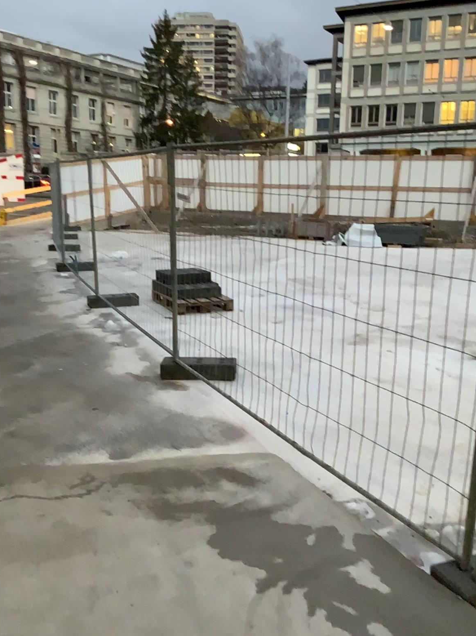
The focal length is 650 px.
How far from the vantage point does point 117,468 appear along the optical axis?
12.7 feet

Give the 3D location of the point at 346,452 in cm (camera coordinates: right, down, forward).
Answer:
(60, 74, 354)

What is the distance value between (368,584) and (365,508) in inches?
30.5

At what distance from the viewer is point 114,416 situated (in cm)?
475

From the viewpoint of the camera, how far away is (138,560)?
2.86m

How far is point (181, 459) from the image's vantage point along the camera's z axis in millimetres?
4013

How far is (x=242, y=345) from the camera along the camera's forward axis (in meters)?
4.58

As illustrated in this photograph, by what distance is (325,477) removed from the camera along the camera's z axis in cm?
373

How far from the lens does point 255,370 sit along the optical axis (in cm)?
443

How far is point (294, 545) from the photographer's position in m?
3.01

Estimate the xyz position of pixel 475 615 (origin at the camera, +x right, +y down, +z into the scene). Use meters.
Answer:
(0.91, 1.14, 2.45)

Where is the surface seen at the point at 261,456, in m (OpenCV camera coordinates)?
(0.15, 0.87, 4.06)

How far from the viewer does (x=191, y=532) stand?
312cm

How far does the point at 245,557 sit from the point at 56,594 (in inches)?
32.6
